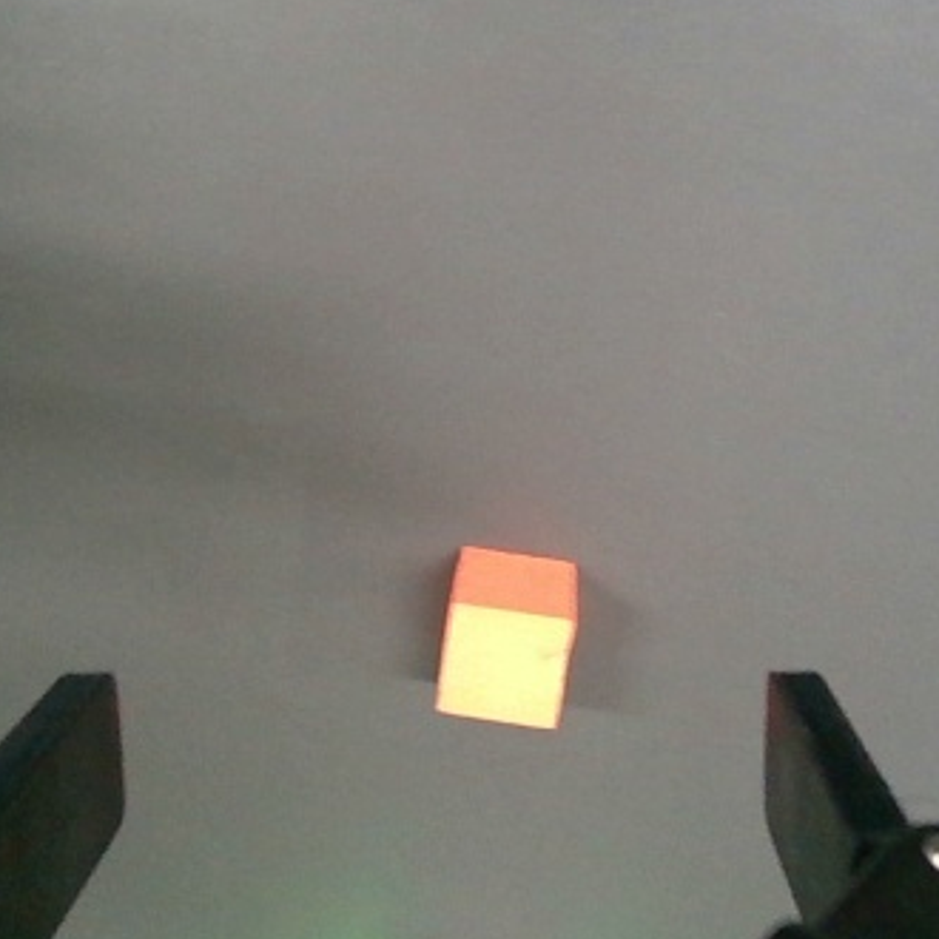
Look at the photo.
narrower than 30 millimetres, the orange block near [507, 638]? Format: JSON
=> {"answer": false}
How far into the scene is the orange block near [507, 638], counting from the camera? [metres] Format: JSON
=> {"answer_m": 0.544}
